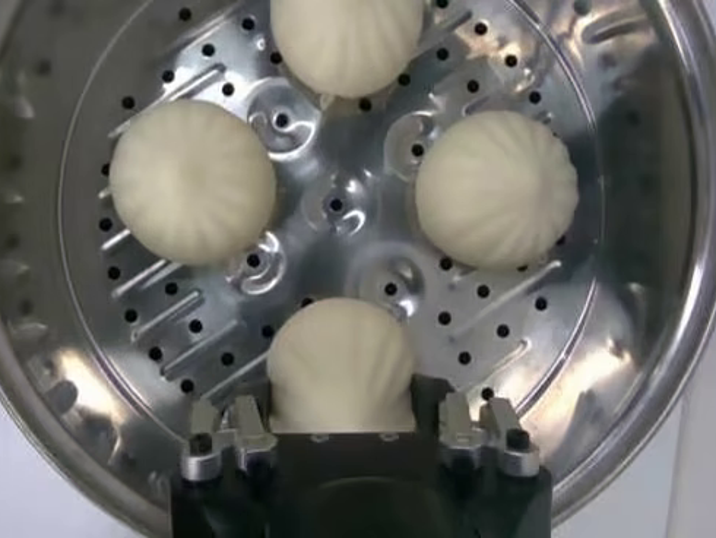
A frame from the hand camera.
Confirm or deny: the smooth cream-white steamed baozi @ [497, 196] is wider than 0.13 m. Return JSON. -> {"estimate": false}
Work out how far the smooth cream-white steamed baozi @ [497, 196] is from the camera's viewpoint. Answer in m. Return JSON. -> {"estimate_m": 0.196}
